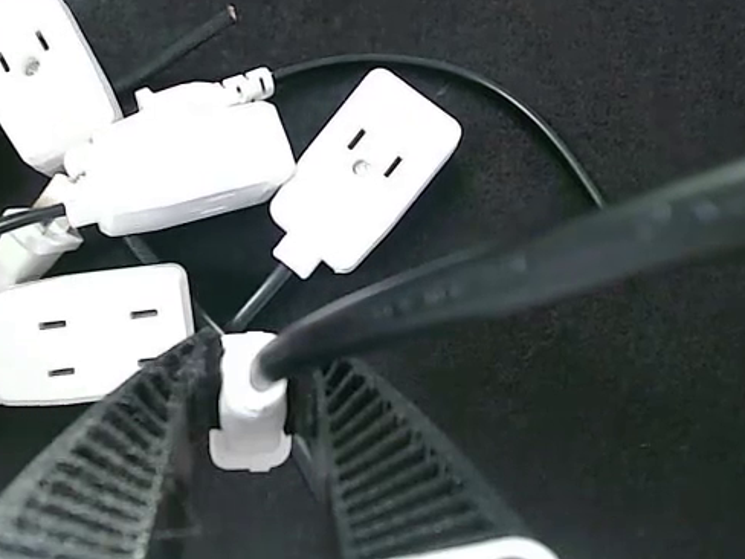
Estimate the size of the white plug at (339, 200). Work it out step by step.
Actual size ~ 5.6 cm
Endpoints: (287, 266), (422, 97)
Apparent size = sqrt((422 - 287)**2 + (266 - 97)**2) = 216 px
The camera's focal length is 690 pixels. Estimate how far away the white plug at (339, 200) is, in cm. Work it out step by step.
Distance = focal length * actual size / apparent size = 690 * 5.6 / 216 = 17.9 cm
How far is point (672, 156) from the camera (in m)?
0.193
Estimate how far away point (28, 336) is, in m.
0.171
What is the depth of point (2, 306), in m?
0.172
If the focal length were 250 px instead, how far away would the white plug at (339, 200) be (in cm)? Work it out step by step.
Distance = focal length * actual size / apparent size = 250 * 5.6 / 216 = 6.5 cm
